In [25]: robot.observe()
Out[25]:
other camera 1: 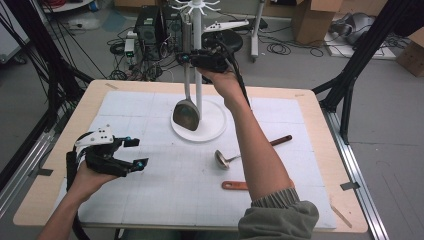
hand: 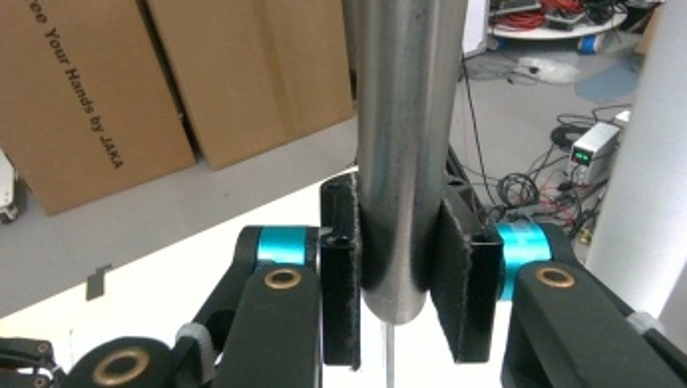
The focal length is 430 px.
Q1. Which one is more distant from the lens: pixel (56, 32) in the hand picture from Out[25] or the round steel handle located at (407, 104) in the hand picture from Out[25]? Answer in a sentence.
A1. Of pixel (56, 32) in the hand picture from Out[25] and the round steel handle located at (407, 104) in the hand picture from Out[25], the one with the larger depth is pixel (56, 32) in the hand picture from Out[25].

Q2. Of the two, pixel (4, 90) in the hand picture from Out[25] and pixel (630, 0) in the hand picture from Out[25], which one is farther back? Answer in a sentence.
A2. Looking at pixel (4, 90) in the hand picture from Out[25] and pixel (630, 0) in the hand picture from Out[25], the one further back is pixel (630, 0) in the hand picture from Out[25].

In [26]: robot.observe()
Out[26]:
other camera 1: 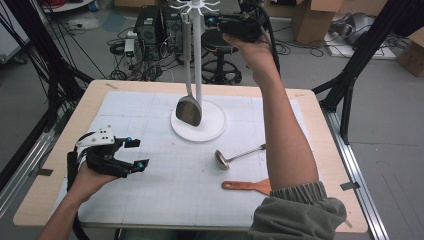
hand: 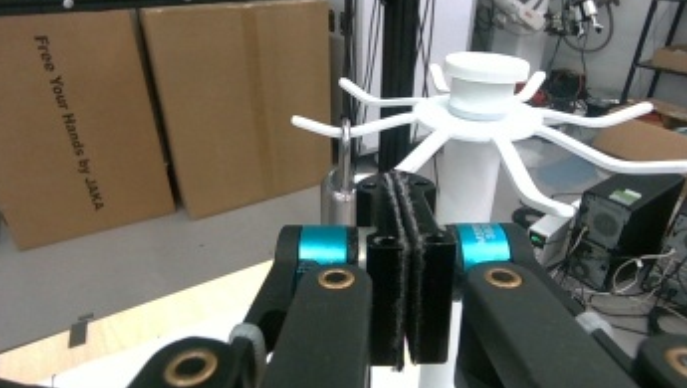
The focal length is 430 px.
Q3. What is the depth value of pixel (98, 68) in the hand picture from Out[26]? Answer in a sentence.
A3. From the lens, pixel (98, 68) in the hand picture from Out[26] is about 1.60 meters away.

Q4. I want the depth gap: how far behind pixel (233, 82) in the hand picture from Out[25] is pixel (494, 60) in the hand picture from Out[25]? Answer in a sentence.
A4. Taking pixel (233, 82) in the hand picture from Out[25] as the reference, pixel (494, 60) in the hand picture from Out[25] is farther away by 0.81 meters.

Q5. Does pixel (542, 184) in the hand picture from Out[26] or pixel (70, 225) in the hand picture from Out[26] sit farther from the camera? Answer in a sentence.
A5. Of pixel (542, 184) in the hand picture from Out[26] and pixel (70, 225) in the hand picture from Out[26], the more remote from the camera is pixel (542, 184) in the hand picture from Out[26].

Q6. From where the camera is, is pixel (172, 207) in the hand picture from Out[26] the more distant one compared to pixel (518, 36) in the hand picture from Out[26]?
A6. No.

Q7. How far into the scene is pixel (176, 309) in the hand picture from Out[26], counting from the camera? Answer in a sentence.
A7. The distance from the camera to pixel (176, 309) in the hand picture from Out[26] is 0.65 meters.

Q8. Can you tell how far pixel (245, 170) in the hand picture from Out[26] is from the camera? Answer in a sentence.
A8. Pixel (245, 170) in the hand picture from Out[26] is at a depth of 2.00 meters.

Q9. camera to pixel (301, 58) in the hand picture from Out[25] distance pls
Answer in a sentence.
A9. The camera's distance to pixel (301, 58) in the hand picture from Out[25] comes out to 1.86 meters.

